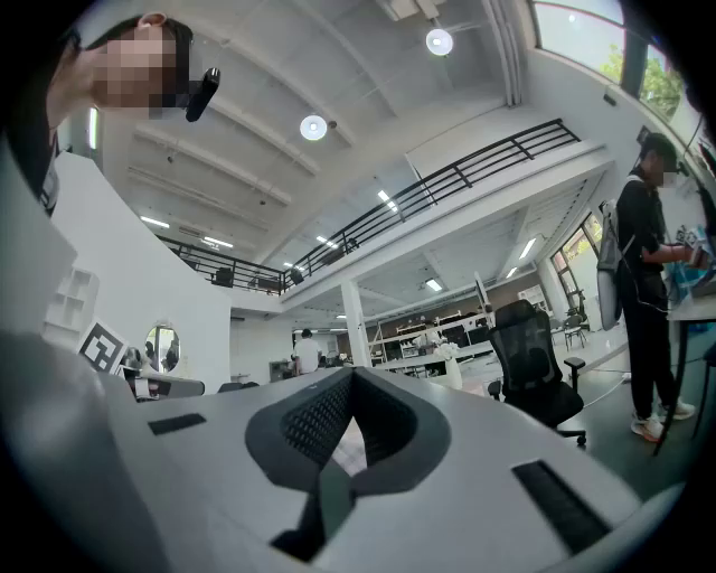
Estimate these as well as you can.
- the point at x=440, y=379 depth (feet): 7.3
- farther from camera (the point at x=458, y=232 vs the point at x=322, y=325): point at x=322, y=325
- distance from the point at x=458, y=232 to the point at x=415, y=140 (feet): 8.5
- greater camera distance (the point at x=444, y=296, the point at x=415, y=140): point at x=415, y=140
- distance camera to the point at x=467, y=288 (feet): 6.6
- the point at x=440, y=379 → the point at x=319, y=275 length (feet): 9.8
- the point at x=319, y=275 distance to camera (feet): 11.7
